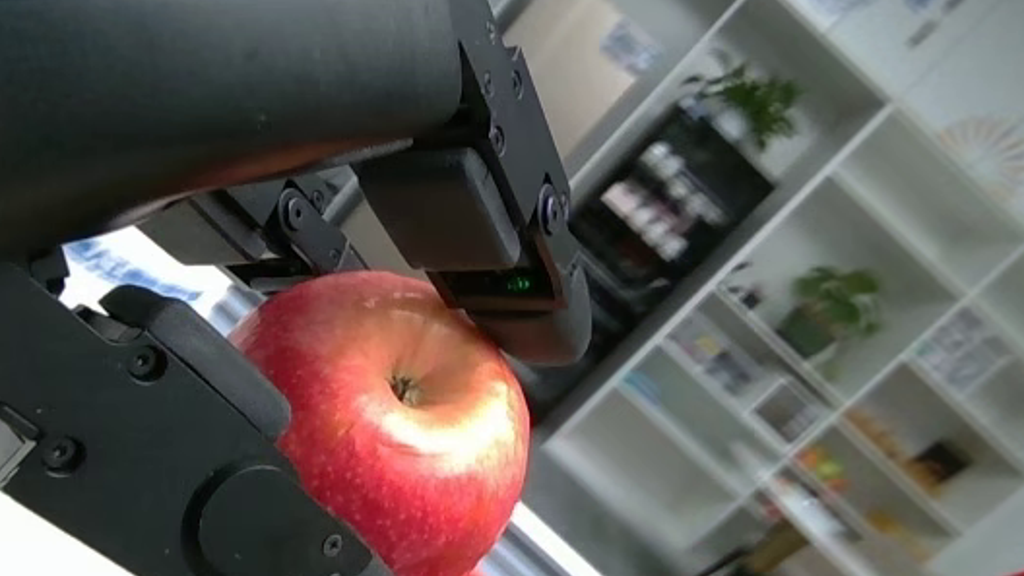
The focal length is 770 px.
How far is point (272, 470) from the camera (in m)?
0.098
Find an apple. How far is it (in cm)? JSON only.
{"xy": [402, 429], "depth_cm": 13.9}
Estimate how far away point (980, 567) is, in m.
3.200
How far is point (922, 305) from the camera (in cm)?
346.0
